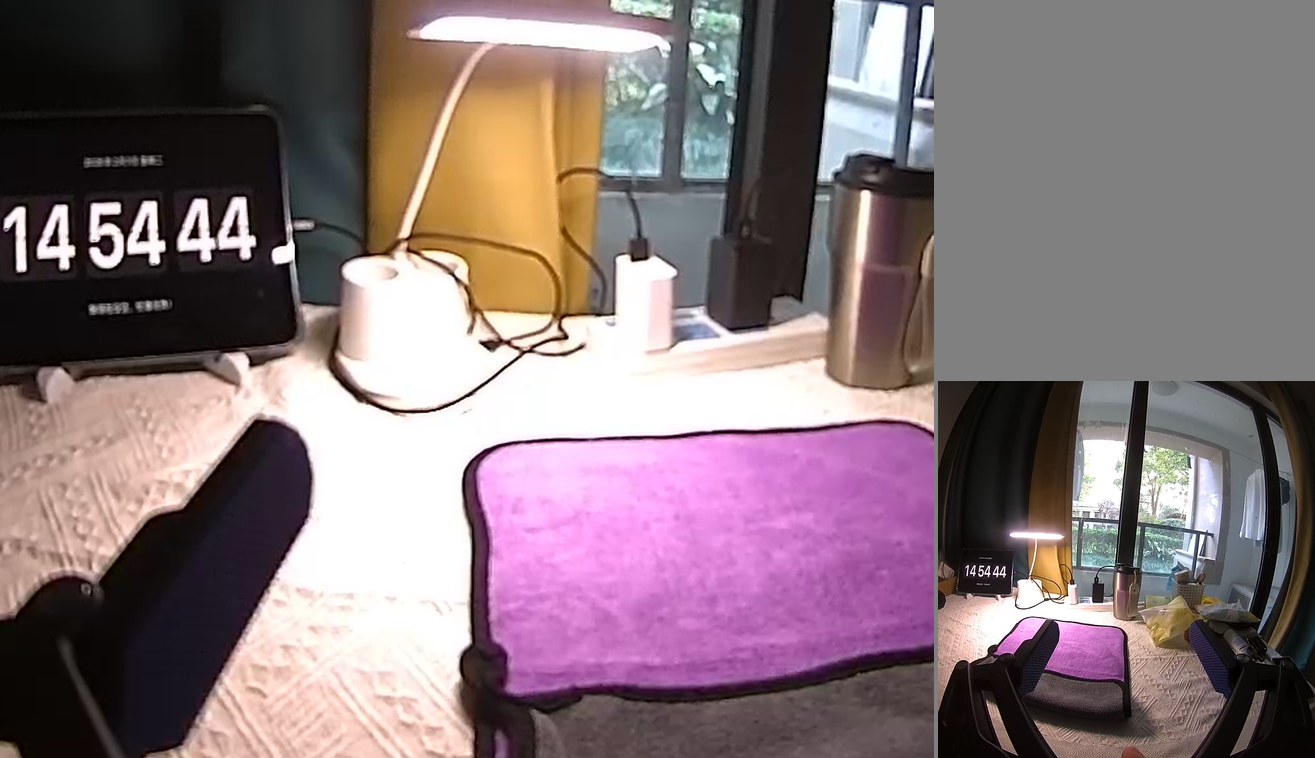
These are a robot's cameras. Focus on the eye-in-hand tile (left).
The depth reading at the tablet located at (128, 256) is 530 mm.
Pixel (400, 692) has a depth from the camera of 309 mm.
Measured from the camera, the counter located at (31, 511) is 388 mm away.
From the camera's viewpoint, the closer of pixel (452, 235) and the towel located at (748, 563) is the towel located at (748, 563).
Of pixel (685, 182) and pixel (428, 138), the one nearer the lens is pixel (428, 138).
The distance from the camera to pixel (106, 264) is 524 mm.
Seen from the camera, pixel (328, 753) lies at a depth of 279 mm.
